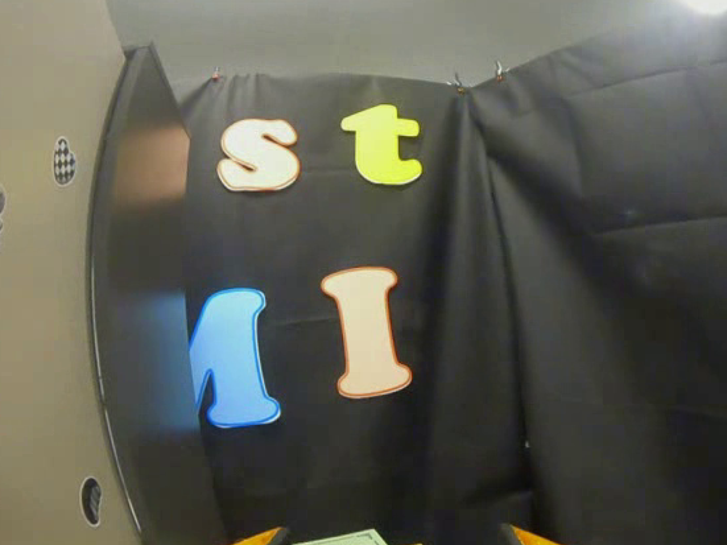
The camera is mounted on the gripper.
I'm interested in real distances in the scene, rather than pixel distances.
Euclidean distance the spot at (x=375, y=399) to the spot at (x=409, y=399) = 2.8 inches
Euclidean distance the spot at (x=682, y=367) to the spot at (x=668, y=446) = 5.9 inches
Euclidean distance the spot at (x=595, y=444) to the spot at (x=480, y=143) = 29.7 inches
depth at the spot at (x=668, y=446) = 18.9 inches
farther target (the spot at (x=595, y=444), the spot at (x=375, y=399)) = The spot at (x=375, y=399)
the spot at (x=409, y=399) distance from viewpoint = 31.3 inches
